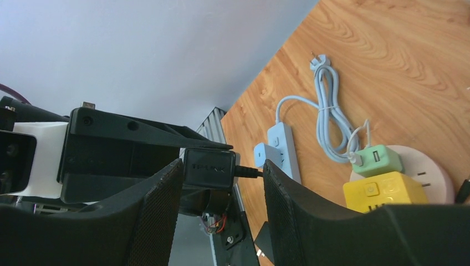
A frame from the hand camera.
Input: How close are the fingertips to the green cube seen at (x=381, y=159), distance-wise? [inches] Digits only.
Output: 7.8
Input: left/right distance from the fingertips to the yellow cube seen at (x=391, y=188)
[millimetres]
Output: 157 right
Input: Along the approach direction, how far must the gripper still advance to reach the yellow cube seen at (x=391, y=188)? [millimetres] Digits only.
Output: 24
